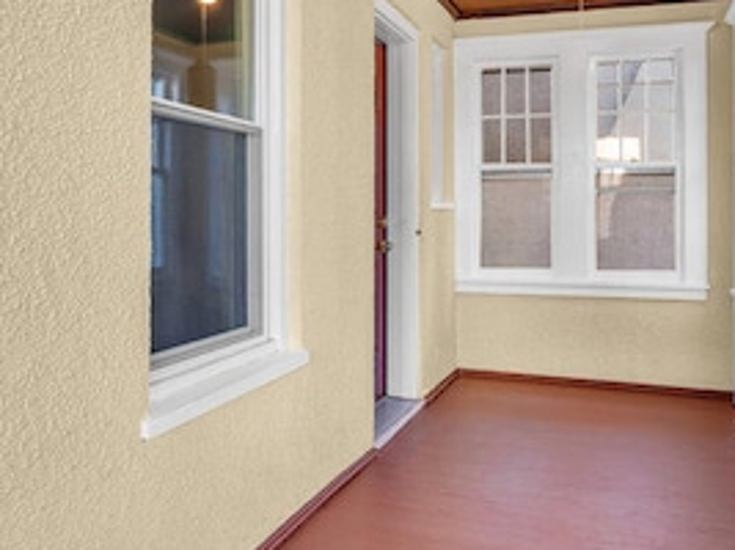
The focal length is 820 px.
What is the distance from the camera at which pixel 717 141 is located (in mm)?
5173

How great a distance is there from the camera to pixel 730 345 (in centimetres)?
529

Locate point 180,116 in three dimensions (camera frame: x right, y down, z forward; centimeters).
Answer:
(-55, -47, 236)

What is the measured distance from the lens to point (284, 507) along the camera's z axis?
9.74ft

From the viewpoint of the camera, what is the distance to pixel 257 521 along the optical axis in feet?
9.03

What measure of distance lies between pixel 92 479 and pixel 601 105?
4381mm

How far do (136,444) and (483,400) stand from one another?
336cm

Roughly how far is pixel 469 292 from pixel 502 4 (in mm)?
1944

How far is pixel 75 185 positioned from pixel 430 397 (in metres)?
3.60

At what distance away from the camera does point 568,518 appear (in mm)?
3272

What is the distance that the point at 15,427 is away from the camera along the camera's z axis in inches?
64.5

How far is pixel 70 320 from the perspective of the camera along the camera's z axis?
179cm

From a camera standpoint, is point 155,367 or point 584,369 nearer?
point 155,367

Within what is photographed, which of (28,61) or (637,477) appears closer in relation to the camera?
(28,61)

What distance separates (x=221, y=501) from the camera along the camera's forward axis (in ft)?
8.20

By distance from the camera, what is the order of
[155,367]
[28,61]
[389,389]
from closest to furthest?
[28,61]
[155,367]
[389,389]

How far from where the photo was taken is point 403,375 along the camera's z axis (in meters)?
4.92

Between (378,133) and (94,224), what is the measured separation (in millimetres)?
2945

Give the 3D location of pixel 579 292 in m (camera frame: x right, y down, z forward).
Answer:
(1.37, 0.10, 5.47)

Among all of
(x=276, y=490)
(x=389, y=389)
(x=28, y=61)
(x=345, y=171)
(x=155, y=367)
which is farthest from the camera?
(x=389, y=389)

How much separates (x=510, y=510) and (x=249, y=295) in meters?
1.37

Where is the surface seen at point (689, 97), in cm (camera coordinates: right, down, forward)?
(201, -113, 517)
